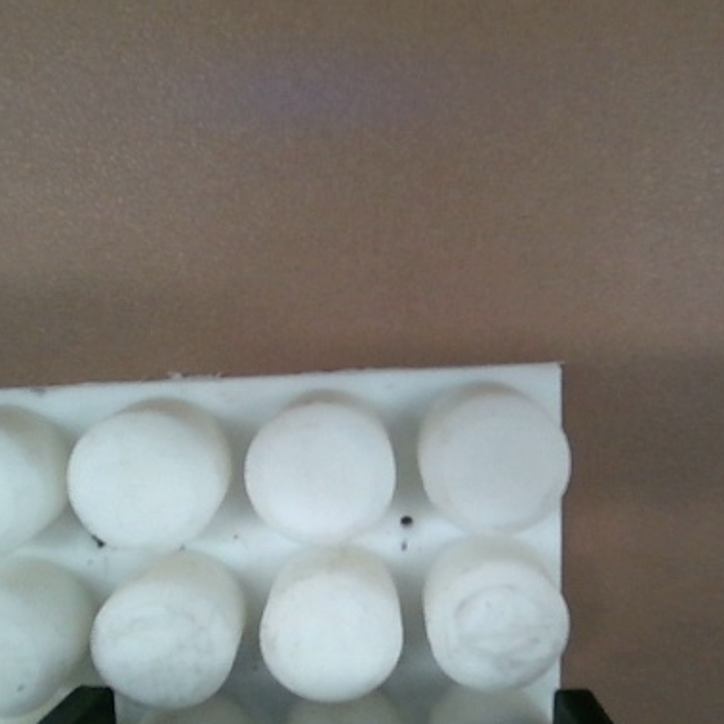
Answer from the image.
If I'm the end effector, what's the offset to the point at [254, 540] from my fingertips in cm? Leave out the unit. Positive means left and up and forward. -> [+1.7, +3.8, -0.7]
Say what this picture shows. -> A white board or tray holding rows of rounded white pieces sits on a plain brown surface, with dark gripper tips just visible at the bottom edge.
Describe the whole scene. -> Rows of off-white, rounded, stubby pieces stand close together on a flat white base with a few dark specks on it. The base lies on a plain brown surface that fills the rest of the view. Two dark tips, likely the gripper's fingers, poke in at the bottom edge.
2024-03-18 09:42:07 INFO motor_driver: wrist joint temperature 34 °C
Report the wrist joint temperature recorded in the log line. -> 34 °C
